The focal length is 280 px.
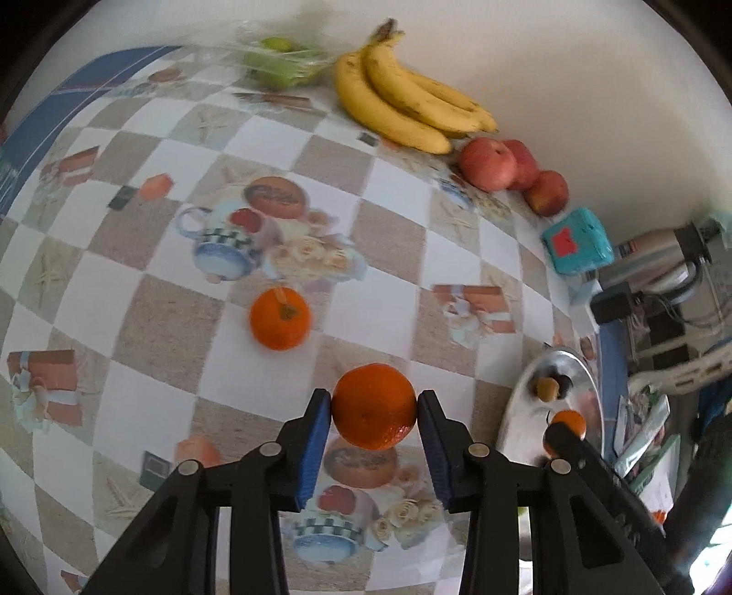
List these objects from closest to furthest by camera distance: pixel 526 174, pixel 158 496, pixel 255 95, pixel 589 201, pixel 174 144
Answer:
pixel 158 496, pixel 174 144, pixel 255 95, pixel 526 174, pixel 589 201

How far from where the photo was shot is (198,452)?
0.422 feet

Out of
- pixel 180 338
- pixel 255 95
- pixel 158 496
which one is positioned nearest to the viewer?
pixel 158 496

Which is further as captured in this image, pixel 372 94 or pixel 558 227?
pixel 558 227

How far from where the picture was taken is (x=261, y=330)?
143mm

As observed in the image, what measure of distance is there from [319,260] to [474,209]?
0.197m

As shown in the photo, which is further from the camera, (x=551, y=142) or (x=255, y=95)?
(x=551, y=142)

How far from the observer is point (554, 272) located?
337 mm

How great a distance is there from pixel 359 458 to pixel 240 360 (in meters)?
0.097

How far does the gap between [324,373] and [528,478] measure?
13.5cm

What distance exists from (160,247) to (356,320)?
0.497ft

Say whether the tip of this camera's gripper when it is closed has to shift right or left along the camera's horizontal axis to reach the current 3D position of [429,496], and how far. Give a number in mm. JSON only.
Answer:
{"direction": "right", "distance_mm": 44}

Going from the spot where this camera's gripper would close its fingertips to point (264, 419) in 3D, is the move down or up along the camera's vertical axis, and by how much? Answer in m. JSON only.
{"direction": "down", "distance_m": 0.023}

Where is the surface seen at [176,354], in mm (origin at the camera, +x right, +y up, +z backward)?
(-117, -20, -140)

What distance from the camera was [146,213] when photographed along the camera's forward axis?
0.485ft

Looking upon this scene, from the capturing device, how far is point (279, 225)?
0.190m

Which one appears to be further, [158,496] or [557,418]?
[557,418]

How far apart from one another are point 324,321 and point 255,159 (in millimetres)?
153

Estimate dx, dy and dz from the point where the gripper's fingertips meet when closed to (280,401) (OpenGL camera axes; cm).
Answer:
(-5.4, -1.3, -2.9)

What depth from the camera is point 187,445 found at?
0.127 m

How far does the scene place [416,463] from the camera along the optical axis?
0.182 meters

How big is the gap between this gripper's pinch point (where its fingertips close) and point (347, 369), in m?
0.054

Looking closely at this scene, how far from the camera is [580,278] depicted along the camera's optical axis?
0.384m

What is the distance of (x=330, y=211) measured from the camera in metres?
0.210

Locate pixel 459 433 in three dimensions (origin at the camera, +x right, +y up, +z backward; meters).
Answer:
(0.030, -0.037, -0.086)

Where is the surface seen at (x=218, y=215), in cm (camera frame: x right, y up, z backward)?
(-11.0, 7.7, -17.2)

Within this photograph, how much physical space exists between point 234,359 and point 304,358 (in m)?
0.044
